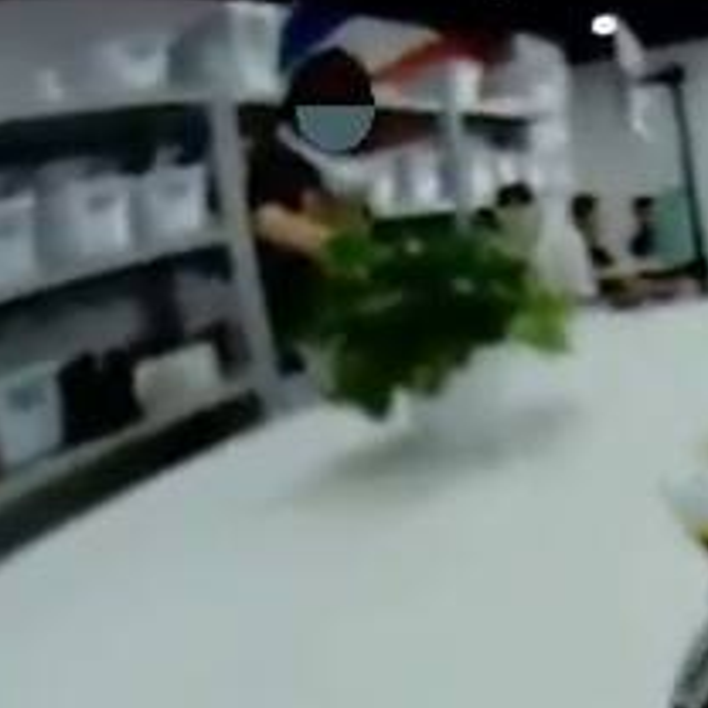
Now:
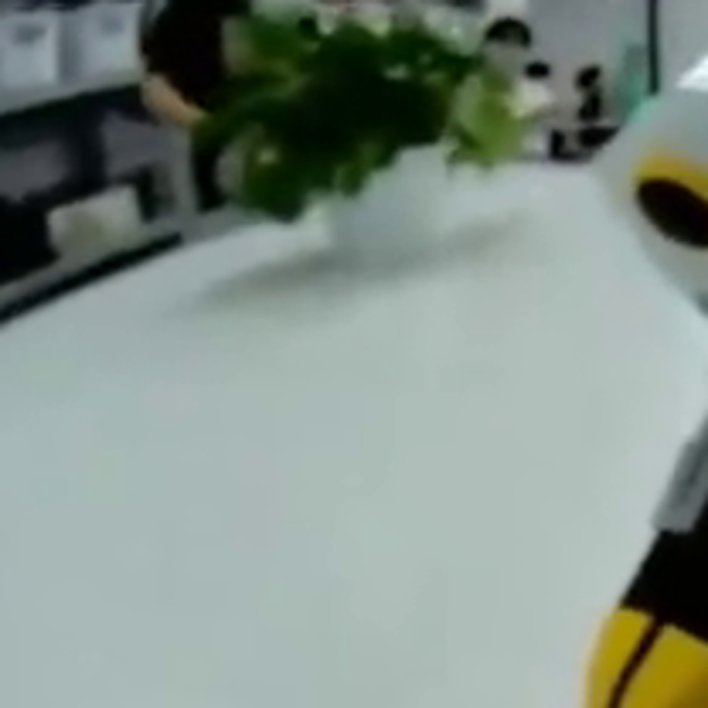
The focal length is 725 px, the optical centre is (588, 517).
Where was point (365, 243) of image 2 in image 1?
[442, 428]
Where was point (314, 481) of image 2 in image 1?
[440, 677]
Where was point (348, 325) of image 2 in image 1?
[445, 523]
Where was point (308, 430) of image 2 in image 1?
[428, 631]
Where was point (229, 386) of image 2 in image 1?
[353, 585]
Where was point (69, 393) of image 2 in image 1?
[207, 581]
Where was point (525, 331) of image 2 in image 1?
[592, 529]
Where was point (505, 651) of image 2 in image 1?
out of view
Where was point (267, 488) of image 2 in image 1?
[404, 682]
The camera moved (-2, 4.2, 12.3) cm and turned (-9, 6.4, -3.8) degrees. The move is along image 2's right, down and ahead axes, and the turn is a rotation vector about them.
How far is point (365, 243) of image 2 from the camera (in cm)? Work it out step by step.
In image 1: (442, 428)
Lens distortion: too large to triangulate
Estimated depth ≈ 72.9 cm
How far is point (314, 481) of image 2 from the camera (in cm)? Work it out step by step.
In image 1: (440, 677)
Lens distortion: too large to triangulate
Estimated depth ≈ 33.6 cm
